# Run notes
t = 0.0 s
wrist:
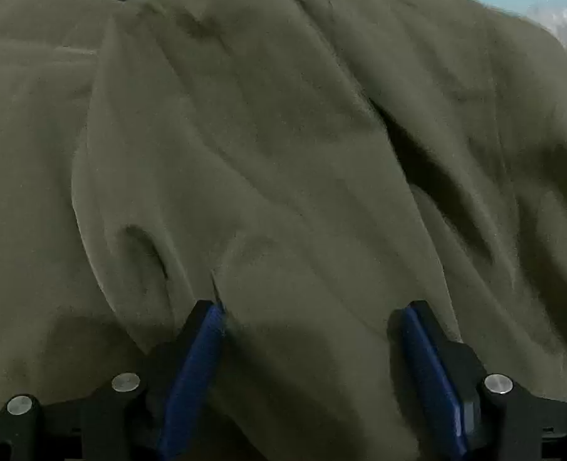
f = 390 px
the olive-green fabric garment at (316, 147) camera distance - 125 mm
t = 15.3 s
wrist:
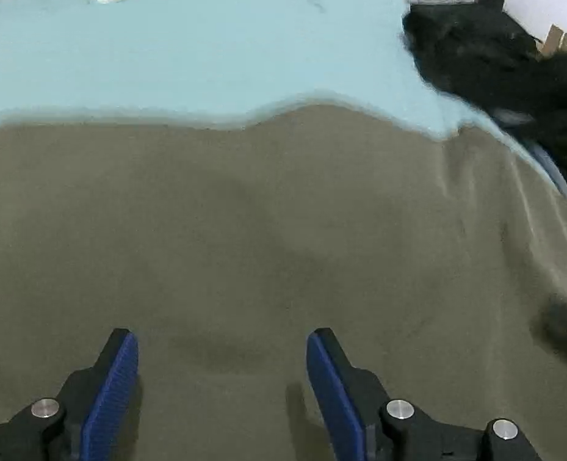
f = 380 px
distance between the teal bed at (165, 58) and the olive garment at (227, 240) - 386 mm
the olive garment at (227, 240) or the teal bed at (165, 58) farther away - The teal bed
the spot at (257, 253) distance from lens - 182 mm
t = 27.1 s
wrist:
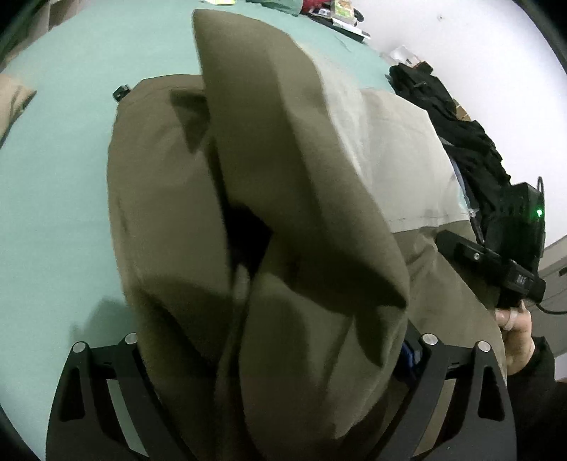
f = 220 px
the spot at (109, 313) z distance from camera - 92 mm
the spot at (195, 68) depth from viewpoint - 197 mm
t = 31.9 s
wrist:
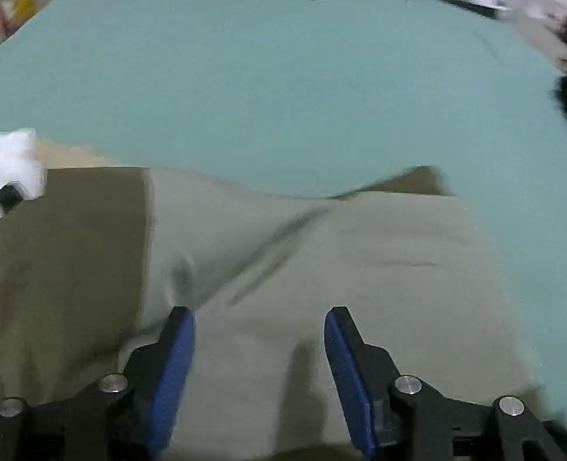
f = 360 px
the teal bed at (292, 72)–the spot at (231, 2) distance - 291 mm
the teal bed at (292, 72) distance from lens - 458 mm
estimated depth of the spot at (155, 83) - 403 mm
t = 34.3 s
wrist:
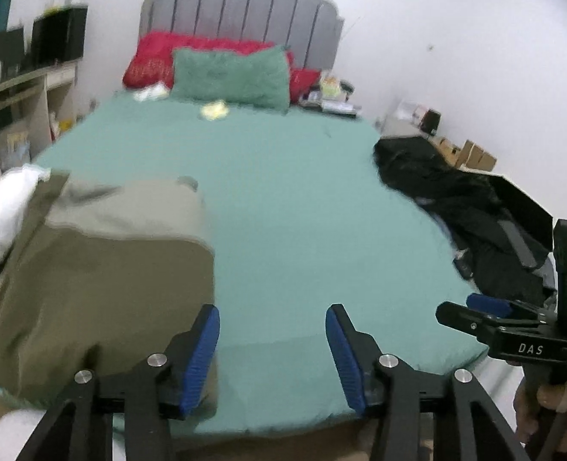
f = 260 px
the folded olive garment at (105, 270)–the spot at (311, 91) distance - 1534 mm
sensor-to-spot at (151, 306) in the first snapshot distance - 120 mm
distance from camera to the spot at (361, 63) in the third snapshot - 504 mm
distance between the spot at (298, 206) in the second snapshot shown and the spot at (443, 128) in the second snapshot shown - 333 mm
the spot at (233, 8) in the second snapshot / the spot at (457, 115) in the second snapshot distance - 479 mm
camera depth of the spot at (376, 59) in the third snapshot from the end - 701 mm
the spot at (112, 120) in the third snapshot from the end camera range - 134 mm
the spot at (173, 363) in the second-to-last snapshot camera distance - 87 mm
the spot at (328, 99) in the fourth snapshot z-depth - 433 mm
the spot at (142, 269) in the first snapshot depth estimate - 123 mm
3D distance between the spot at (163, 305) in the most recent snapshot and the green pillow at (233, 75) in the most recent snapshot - 1234 mm
